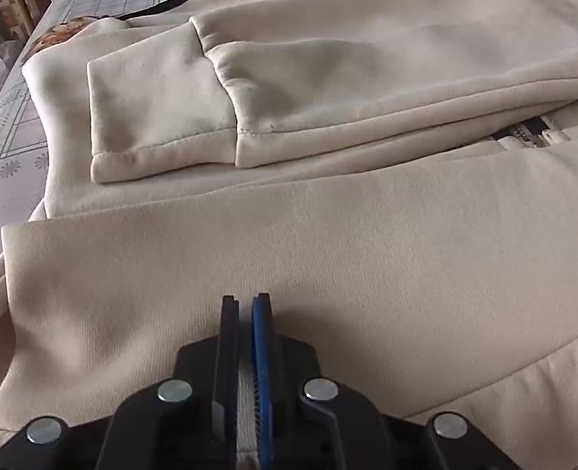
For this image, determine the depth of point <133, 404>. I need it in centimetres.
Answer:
I'd say 7.1 centimetres.
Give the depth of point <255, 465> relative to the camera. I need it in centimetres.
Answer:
I'd estimate 9.5 centimetres.
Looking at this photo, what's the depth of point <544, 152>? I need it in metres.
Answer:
About 0.154 metres.
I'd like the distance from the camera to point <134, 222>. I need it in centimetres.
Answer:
About 12.7 centimetres.
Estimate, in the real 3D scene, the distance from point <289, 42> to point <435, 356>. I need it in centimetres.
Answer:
Approximately 17.0 centimetres.
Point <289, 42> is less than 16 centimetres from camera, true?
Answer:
no
